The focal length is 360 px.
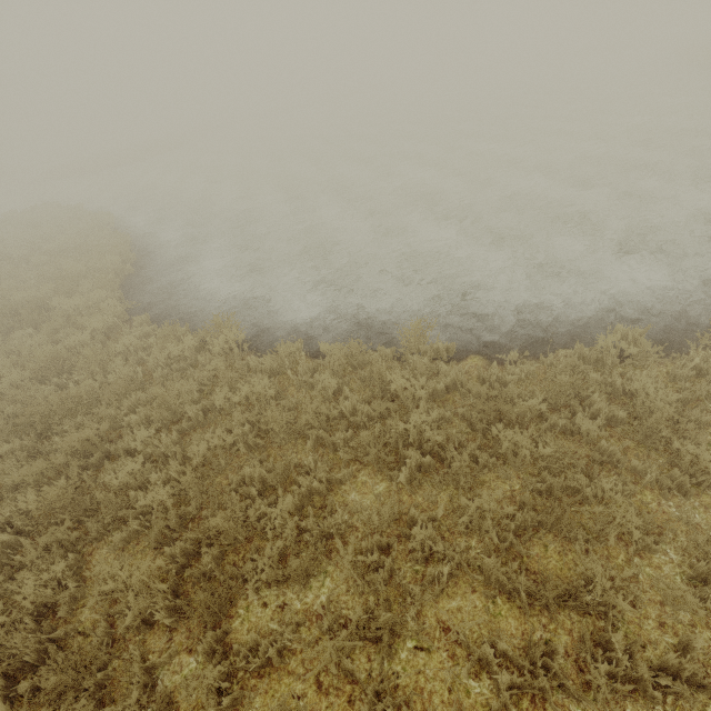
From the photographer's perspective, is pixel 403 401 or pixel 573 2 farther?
pixel 573 2

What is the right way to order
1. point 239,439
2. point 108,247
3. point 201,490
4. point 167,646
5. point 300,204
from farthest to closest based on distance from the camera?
point 300,204 → point 108,247 → point 239,439 → point 201,490 → point 167,646

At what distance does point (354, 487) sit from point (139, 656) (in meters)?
2.66

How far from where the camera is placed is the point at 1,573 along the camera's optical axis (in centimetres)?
415

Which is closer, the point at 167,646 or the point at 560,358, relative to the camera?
the point at 167,646

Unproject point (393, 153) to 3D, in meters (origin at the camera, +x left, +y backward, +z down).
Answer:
(-2.33, -21.58, -12.24)

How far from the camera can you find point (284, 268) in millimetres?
10641

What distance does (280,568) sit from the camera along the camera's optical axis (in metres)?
3.69

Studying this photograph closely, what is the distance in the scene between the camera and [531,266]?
8.45 meters

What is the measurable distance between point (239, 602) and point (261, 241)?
11.5m

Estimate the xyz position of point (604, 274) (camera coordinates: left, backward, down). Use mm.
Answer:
(-5336, -7605, -1723)

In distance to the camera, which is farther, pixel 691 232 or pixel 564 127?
pixel 564 127

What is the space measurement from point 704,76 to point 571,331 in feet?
104

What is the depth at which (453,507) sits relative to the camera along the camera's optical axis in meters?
3.87

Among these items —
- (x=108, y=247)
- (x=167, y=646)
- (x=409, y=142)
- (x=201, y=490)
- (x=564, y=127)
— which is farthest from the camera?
(x=409, y=142)

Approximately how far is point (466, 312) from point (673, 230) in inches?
239

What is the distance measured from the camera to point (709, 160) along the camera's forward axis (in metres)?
12.0

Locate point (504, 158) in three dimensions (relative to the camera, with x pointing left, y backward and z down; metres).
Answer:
(-6.95, -16.55, -9.18)

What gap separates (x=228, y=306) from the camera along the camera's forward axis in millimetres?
9156
